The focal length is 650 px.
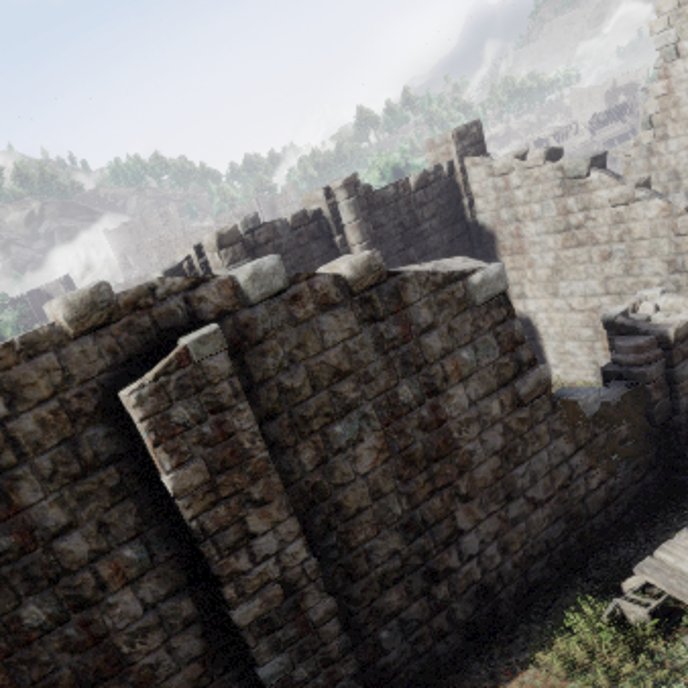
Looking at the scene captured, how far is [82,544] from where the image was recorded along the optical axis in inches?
278

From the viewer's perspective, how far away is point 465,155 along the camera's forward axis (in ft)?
72.4

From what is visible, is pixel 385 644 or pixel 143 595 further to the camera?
pixel 385 644

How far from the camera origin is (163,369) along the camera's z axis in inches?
284

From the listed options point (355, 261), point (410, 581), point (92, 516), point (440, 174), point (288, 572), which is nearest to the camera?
point (92, 516)

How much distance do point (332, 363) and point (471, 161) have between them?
1470cm

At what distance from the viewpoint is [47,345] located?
6.92 m

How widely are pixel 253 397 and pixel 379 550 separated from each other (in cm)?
314

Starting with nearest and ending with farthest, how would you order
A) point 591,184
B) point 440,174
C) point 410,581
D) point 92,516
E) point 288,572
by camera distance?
1. point 92,516
2. point 288,572
3. point 410,581
4. point 591,184
5. point 440,174

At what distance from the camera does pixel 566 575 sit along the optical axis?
1175cm

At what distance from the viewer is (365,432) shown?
363 inches

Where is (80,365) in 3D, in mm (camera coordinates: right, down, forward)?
(-2926, 268, 7100)

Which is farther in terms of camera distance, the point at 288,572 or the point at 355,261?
the point at 355,261

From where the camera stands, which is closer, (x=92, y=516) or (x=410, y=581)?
(x=92, y=516)

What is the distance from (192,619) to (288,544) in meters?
1.57

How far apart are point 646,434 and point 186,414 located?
30.8 ft

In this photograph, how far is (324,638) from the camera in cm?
841

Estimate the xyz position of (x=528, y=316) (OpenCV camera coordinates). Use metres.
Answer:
(5.91, -0.69, 22.09)

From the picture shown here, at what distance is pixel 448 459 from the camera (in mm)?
10090

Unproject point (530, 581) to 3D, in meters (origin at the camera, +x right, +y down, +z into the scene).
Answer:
(3.30, 4.24, 11.21)

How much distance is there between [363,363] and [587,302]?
42.3 feet

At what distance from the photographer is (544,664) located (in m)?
9.70

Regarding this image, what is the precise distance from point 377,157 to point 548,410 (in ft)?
255
